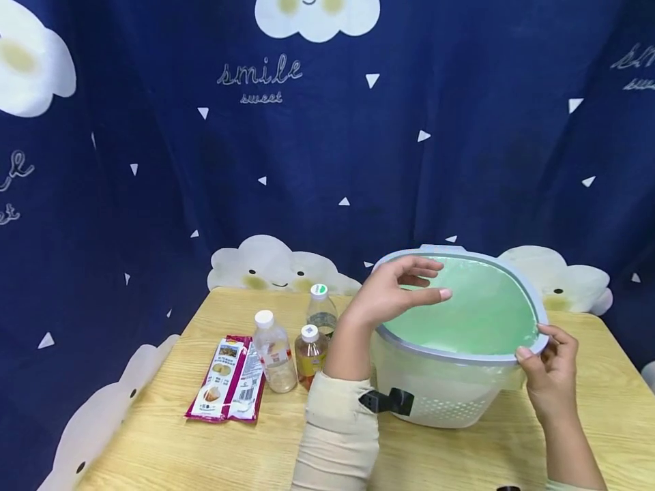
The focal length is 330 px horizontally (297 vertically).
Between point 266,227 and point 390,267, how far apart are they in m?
0.45

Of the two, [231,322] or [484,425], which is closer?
[484,425]

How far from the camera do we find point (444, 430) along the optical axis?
0.58 m

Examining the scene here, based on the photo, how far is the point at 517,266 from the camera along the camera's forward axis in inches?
28.47

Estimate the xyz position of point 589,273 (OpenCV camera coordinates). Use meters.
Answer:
(0.565, 0.067, 0.719)

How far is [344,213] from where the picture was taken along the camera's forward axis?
2.325ft

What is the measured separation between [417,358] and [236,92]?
0.55 metres

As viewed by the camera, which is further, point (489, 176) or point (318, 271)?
point (318, 271)

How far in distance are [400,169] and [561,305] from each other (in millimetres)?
551

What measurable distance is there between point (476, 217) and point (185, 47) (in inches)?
24.64

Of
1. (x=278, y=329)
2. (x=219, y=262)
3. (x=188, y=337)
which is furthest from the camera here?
(x=219, y=262)

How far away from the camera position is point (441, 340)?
2.027 ft

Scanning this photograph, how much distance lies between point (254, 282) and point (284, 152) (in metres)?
0.43

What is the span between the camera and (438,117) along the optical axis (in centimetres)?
55.6

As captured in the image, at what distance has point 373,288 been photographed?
366mm

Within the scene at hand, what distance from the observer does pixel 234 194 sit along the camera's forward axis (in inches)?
28.14

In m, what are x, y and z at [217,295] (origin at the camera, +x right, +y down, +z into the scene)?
(-0.308, 0.155, 0.904)

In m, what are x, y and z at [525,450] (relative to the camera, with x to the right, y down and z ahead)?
(0.326, 0.377, 0.547)

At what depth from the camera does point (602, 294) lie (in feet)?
2.52

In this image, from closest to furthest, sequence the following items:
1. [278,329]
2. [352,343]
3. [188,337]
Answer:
[352,343], [278,329], [188,337]

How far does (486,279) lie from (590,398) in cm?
32.6

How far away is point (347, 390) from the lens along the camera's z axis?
335 millimetres
